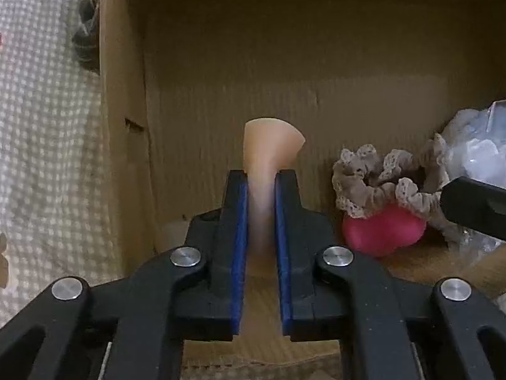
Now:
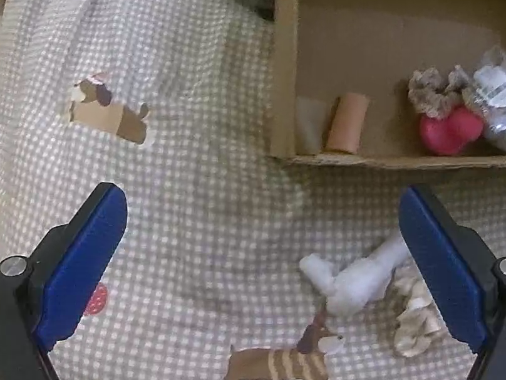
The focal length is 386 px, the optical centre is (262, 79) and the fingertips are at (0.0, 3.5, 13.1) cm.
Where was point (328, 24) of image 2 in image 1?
[208, 110]
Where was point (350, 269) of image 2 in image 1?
out of view
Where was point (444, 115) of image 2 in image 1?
[372, 214]
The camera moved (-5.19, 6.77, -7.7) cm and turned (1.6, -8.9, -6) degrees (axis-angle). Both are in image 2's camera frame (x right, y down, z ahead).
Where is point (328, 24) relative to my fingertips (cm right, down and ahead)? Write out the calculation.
Match in image 1: (208, 110)
Lens distortion: small
Without the rotation = (208, 110) rotated by (-1.6, 8.9, 6) degrees = (265, 118)
Shift in y = 118 − 24 = 94 px
Pixels from centre = 118 − 79 = 39 px
Depth = (focal length × move down − pixels from centre × move ahead) / shift = (386 × 6.77 − 39 × (-7.7)) / 94 = (2613.22 − (-300.3)) / 94 = 2913.52 / 94 = 31.0 cm
Right of the camera = (x − centre x) × depth / focal length = (328 − 262) × 31.0 / 386 = 5.3 cm
Down from the camera = (y − centre y) × depth / focal length = (24 − 79) × 31.0 / 386 = -4.4 cm
Offset = (right, down, depth) − fingertips = (5.3, -4.4, 31.0) − (0.0, 3.5, 13.1) = (5.3, -7.9, 17.9) cm
Between the fingers? no
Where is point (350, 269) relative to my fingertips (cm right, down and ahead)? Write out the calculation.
Match in image 1: out of view, so can't triangulate
Depth by eye ≈ 21.1 cm
Right of the camera ≈ 5.3 cm
Down from the camera ≈ 11.6 cm
Offset = (right, down, depth) − fingertips = (5.3, 11.6, 21.1) − (0.0, 3.5, 13.1) = (5.3, 8.1, 8.0) cm
Between the fingers? no
